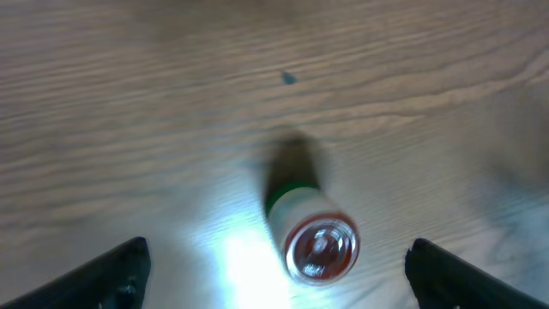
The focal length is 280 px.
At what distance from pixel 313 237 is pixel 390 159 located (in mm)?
151

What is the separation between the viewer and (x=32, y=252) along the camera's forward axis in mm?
248

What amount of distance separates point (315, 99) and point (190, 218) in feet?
0.56

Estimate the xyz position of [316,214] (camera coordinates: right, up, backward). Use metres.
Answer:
(0.030, -0.044, -0.208)

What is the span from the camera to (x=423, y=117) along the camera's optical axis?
306 mm

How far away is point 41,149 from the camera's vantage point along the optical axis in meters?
0.23

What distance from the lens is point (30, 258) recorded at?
24.8cm

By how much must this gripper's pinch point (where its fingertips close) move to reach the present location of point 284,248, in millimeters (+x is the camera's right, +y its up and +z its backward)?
(7, -36, -113)

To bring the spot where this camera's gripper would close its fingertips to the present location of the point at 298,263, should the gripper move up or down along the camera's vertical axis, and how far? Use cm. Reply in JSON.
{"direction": "down", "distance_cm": 4.8}

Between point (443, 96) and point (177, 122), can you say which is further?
point (443, 96)

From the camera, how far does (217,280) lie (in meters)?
0.29

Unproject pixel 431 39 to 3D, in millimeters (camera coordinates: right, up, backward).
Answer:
(163, 120, -290)

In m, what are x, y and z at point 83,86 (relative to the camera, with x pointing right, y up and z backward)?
(-0.163, 0.058, -0.233)

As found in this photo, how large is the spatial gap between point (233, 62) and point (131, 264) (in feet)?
0.68

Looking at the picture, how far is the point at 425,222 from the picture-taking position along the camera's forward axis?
1.088 ft

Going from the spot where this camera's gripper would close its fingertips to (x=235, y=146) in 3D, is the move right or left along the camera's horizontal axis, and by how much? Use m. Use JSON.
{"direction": "left", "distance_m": 0.039}

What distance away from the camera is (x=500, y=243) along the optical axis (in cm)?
36.3

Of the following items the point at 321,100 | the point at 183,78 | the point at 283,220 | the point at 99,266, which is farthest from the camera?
the point at 321,100

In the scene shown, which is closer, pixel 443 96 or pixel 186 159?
pixel 186 159

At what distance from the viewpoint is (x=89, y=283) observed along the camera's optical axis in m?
0.07

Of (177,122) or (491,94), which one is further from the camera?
(491,94)

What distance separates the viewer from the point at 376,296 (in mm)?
335

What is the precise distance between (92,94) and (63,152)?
56 mm

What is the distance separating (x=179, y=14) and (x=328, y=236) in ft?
0.73

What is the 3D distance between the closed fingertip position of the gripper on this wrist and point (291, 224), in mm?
119

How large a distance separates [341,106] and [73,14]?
0.25m

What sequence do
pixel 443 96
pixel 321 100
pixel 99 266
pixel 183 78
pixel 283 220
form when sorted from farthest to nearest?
pixel 443 96, pixel 321 100, pixel 183 78, pixel 283 220, pixel 99 266
